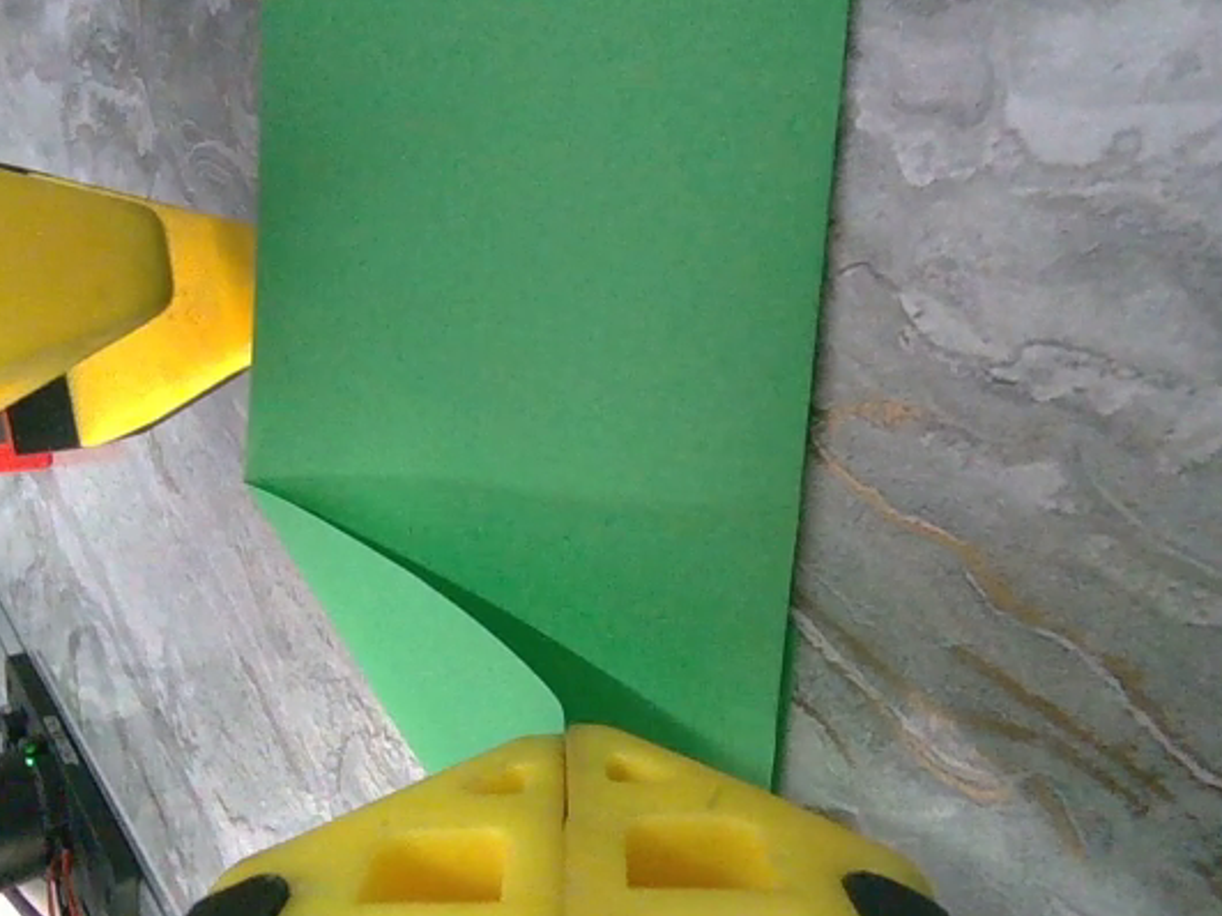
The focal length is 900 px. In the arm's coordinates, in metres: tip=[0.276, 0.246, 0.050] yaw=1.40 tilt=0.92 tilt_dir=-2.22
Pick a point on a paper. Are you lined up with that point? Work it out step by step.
Paper: at (548, 102)
Where the gripper would land, going straight down: (758, 698)
Error right in the image ≈ -0.031 m
Error up in the image ≈ 0.081 m
Image right, in the arm's axes = (cos(yaw), sin(yaw)) = (cos(1.40), sin(1.40)) = (0.170, 0.985)
Image up, in the arm's axes = (-sin(yaw), cos(yaw)) = (-0.985, 0.170)
Move = error right * image right + error up * image up = -0.031 * (0.170, 0.985) + 0.081 * (-0.985, 0.170) = (-0.085, -0.017) m
Target = tip + move = (0.276, 0.246) + (-0.085, -0.017) = (0.191, 0.229) m
Distance to move = sqrt((-0.085)^2 + (-0.017)^2) = 0.087 m
Lined up (within 0.02 m)? 0.087 >= 0.02, so no
